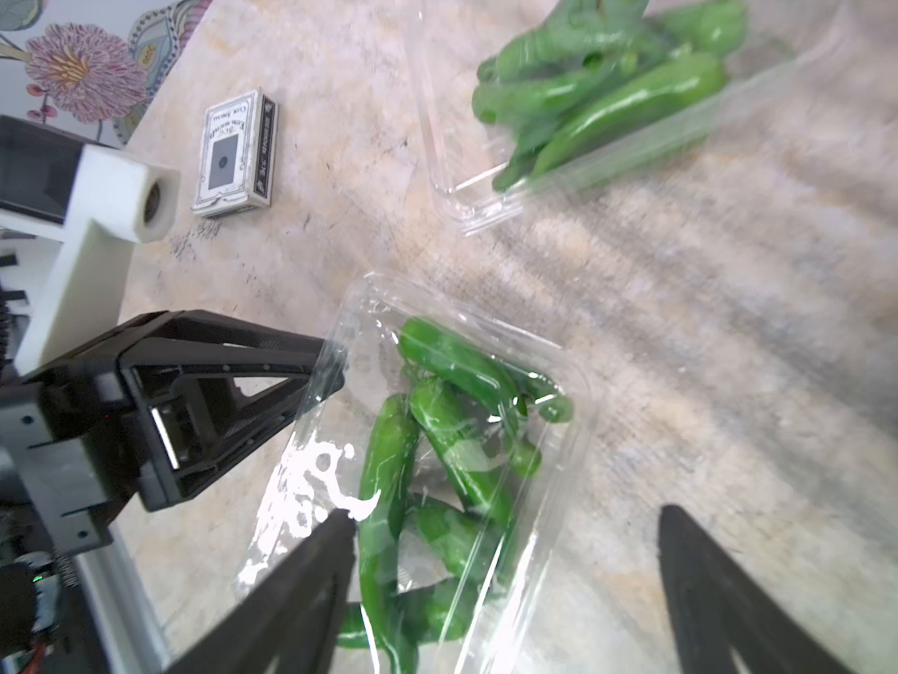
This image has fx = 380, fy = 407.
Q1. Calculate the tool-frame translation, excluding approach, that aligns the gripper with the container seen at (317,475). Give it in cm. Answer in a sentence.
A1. The gripper should go 12.5 centimetres to the left and 11.2 centimetres down.

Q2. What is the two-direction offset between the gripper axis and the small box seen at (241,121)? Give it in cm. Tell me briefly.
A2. You'd move 21.1 centimetres to the left and 8.0 centimetres up.

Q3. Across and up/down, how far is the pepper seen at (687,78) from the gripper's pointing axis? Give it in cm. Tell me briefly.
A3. Move 7.6 centimetres to the right and 9.9 centimetres up.

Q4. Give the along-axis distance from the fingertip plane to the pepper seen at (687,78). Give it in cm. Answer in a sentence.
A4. The remaining forward travel before the fingers are even with the pepper seen at (687,78) is 12.5 centimetres.

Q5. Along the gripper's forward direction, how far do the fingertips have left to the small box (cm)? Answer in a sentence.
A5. Depth-wise, along the approach, the small box lies in front of the fingers by 27.1 centimetres.

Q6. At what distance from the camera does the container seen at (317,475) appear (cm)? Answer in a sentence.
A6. The distance between the lens and the container seen at (317,475) is 25.3 centimetres.

